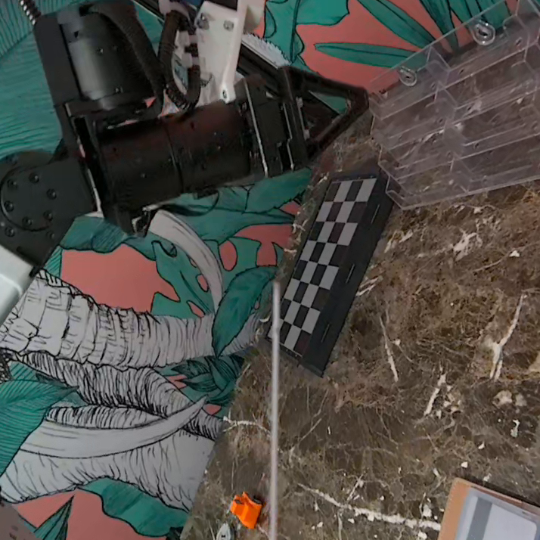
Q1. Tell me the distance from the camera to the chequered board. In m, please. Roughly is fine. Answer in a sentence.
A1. The chequered board appears at a camera distance of 0.63 meters.

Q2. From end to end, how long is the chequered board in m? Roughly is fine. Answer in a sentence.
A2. Based on the photo, the length of the chequered board is estimated at 0.23 meters.

